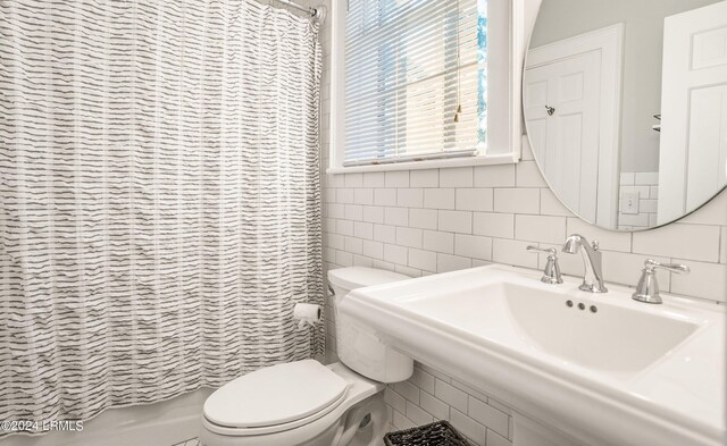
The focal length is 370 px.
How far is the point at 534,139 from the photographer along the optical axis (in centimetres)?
111

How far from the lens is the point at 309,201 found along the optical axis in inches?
80.4

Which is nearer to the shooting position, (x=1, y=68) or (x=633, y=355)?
(x=633, y=355)

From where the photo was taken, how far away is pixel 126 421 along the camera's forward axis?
161 centimetres

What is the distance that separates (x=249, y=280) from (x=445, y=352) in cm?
137

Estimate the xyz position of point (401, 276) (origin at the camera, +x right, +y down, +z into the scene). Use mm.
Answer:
(159, 223, 1552)

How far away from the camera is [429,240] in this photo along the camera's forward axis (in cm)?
147

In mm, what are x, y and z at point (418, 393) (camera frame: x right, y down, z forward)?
(226, 700, 1528)

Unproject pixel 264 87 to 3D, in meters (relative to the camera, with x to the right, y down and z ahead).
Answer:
(-0.49, -0.66, 1.83)

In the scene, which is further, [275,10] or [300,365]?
[275,10]

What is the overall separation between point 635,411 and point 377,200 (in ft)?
4.50

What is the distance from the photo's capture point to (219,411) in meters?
1.21

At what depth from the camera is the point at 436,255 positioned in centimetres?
144

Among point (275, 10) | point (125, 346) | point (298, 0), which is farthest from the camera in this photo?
point (298, 0)

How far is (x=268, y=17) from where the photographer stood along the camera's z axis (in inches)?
72.4

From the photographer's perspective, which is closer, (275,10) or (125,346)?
(125,346)

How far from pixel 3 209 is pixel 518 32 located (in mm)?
1825

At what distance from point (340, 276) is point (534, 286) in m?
0.84

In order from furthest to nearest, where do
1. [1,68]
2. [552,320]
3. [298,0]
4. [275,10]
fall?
[298,0]
[275,10]
[1,68]
[552,320]

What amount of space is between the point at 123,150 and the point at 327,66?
1.12 meters

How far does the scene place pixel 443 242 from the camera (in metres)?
1.41

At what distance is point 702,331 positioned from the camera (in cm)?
64

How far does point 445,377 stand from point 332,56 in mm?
1668
